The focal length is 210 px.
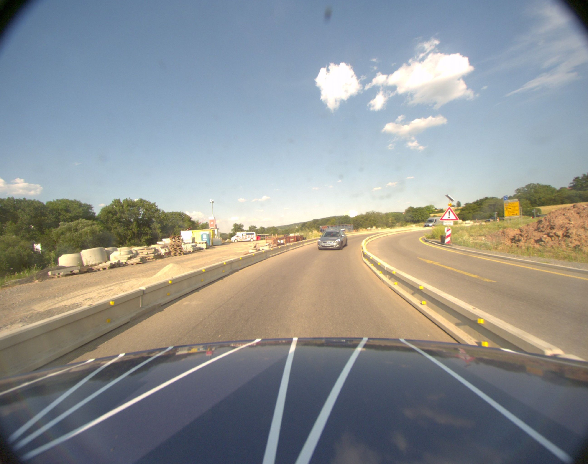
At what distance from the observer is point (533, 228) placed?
51.9ft

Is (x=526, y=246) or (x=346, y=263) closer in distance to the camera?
(x=346, y=263)

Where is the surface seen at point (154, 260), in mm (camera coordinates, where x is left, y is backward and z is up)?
(10249, -15290, -2062)

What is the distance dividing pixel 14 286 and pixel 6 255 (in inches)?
3266

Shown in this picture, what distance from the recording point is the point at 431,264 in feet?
28.8

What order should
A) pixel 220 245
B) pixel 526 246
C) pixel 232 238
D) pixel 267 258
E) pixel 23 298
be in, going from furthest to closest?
pixel 232 238
pixel 220 245
pixel 526 246
pixel 267 258
pixel 23 298

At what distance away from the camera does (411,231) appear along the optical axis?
3848cm

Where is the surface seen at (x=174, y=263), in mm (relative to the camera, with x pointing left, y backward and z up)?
(7750, -13461, -2022)

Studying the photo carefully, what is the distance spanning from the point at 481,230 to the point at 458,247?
18.0m

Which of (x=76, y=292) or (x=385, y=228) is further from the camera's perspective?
(x=385, y=228)

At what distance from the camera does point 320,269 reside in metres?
8.72

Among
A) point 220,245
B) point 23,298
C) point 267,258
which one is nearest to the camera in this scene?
point 23,298

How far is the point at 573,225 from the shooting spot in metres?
13.3

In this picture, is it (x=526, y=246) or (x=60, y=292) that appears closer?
(x=60, y=292)

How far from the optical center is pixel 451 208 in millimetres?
15152

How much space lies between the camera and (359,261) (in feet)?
34.2

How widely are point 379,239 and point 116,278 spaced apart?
77.0 feet

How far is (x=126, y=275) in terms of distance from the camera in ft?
32.7

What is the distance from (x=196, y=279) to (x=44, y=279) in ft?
35.5

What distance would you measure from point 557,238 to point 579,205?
30.5 ft

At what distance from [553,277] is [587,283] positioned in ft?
2.21

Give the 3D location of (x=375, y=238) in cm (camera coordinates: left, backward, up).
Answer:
(-980, -2472, -76)

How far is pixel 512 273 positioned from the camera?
6.73 metres
